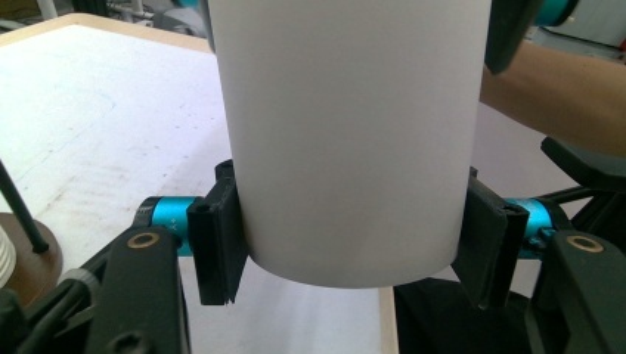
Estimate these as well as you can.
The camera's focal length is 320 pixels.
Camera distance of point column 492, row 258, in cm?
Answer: It's about 6.7 cm away.
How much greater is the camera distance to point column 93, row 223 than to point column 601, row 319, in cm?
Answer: My estimate is 19.5 cm.
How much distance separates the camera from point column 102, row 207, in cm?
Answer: Around 25.4 cm.
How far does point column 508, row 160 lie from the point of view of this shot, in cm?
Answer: Maybe 170.6 cm.
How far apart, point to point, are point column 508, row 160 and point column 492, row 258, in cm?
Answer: About 192.8 cm.
